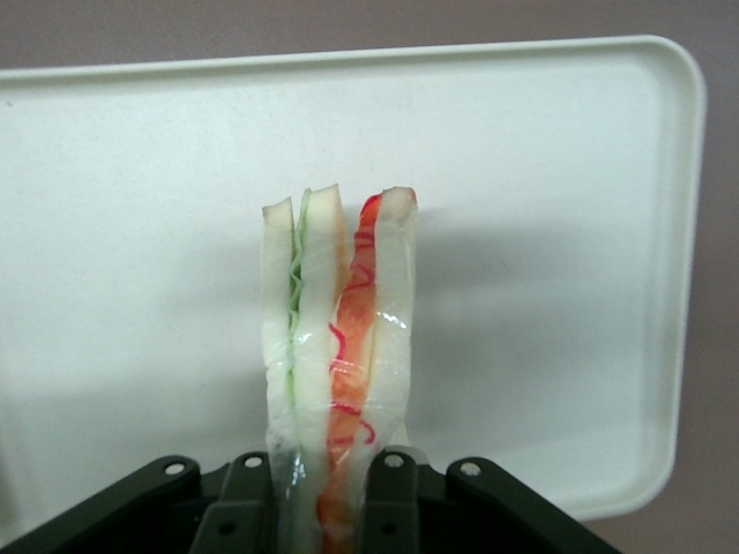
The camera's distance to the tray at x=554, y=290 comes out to twenty-four centimetres.
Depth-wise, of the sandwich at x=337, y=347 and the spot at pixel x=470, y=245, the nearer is the sandwich at x=337, y=347.
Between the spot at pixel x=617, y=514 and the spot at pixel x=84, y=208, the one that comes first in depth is the spot at pixel x=84, y=208.
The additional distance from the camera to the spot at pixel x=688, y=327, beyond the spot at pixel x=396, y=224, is thirteen centimetres.
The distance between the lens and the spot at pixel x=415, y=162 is twenty-two centimetres.
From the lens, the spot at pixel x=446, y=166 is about twenty-two centimetres away.
